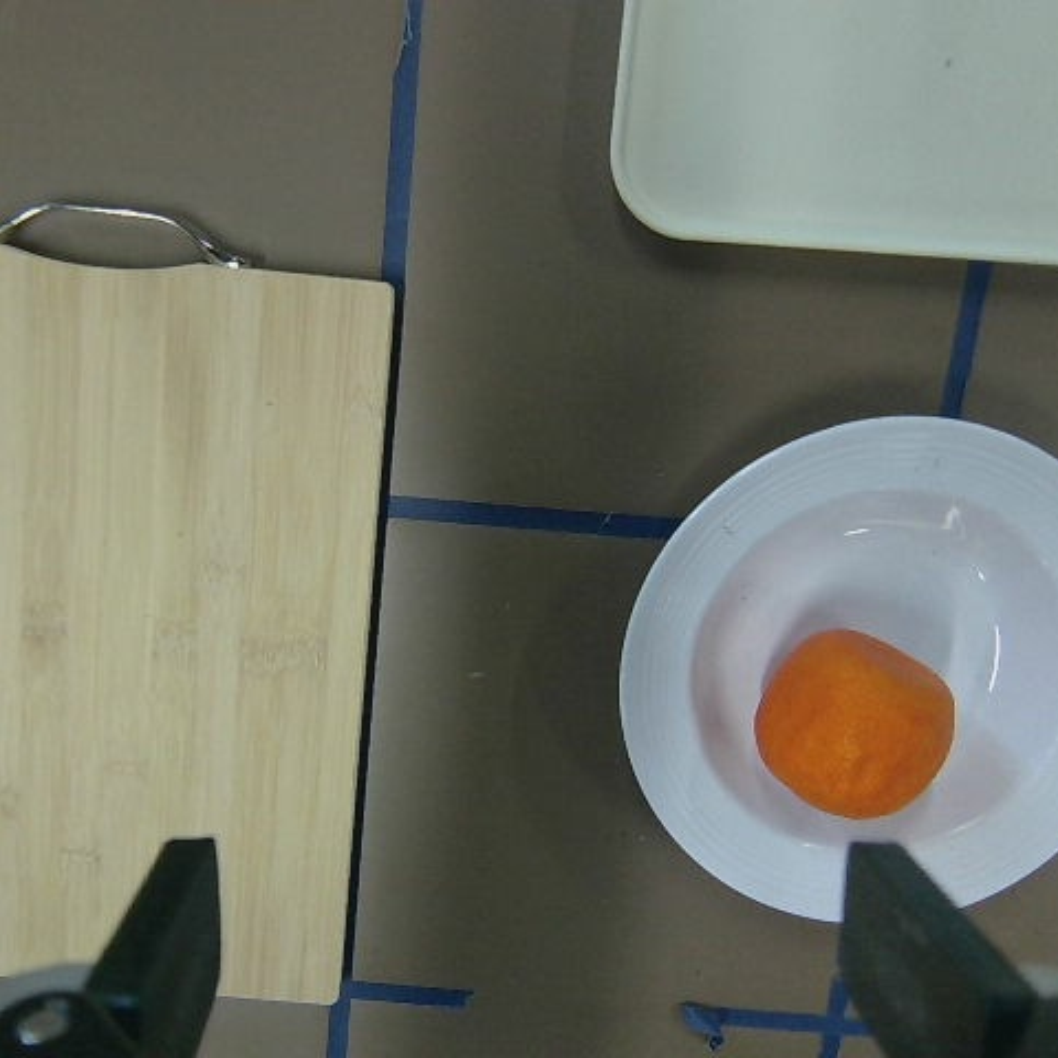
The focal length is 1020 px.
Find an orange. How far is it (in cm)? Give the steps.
Position in the image: (856, 724)
Edges: (811, 803), (896, 649)
Size in pixels = √((896 − 811)² + (803 − 649)²) = 176 px
Physical size ≈ 7.1 cm
Distance = focal length × physical size / size in pixels = 1020 × 7.1 / 176 = 41.1 cm
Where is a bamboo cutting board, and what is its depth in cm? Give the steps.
Position in the image: (93, 598)
Edges: (43, 966), (100, 267)
Size in pixels = √((100 − 43)² + (966 − 267)²) = 701 px
Physical size ≈ 32.3 cm
Distance = focal length × physical size / size in pixels = 1020 × 32.3 / 701 = 47.0 cm
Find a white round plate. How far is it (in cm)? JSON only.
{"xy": [675, 706], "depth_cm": 43.6}
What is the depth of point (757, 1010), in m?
0.499
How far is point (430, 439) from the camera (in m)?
0.442
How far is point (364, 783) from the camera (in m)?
0.477
